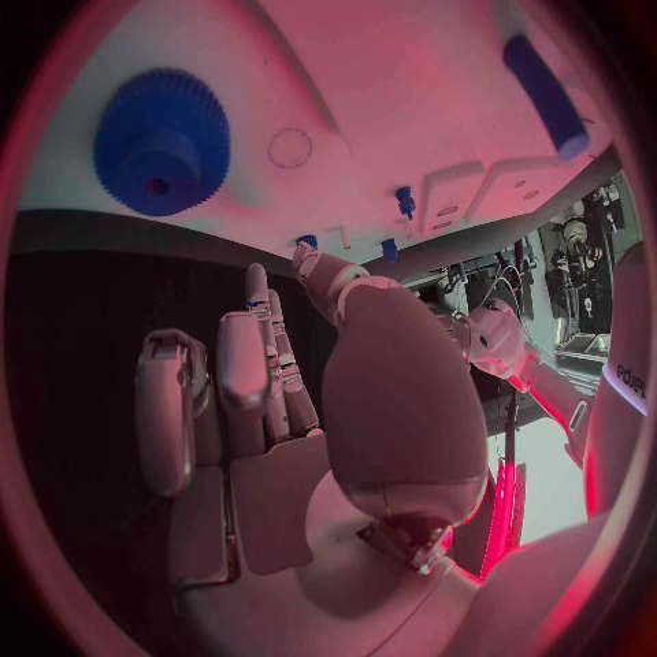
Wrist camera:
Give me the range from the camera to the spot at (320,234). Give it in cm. 18.4 cm from the camera.
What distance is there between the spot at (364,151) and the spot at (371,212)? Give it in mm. It comes to 76 mm.
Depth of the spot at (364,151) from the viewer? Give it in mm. About 90 mm.
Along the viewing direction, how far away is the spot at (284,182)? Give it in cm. Estimated at 10.2 cm.
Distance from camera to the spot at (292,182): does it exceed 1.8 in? yep
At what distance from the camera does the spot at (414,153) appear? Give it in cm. About 9.3 cm.
